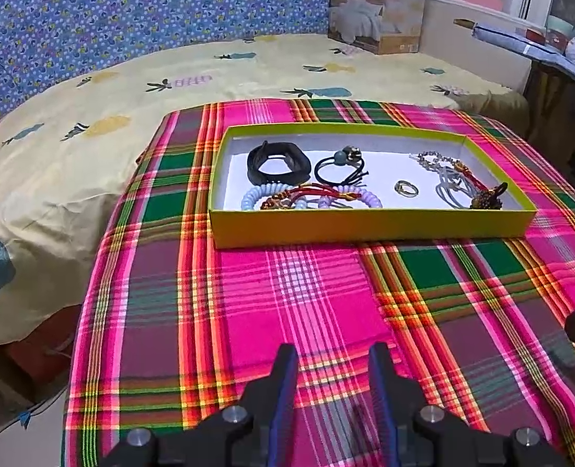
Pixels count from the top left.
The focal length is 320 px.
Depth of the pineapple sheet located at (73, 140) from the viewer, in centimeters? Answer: It's roughly 57.1cm from the lens.
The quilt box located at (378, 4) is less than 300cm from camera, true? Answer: Yep
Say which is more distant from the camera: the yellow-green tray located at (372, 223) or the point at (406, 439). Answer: Probably the yellow-green tray located at (372, 223).
